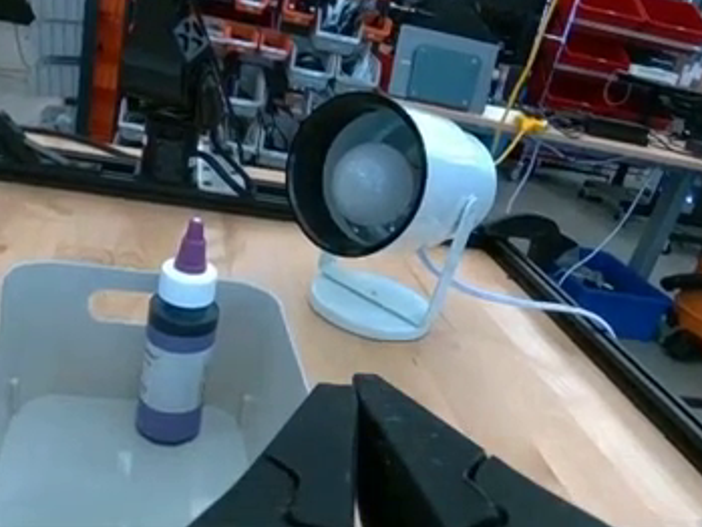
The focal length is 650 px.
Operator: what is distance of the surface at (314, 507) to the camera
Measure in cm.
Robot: 6.2 cm
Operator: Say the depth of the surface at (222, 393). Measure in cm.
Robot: 36.0 cm
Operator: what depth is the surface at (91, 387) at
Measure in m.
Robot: 0.347 m
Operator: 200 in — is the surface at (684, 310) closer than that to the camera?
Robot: yep
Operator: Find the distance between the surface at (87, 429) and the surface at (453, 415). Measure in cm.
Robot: 23.0 cm
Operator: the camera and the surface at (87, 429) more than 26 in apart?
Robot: nope
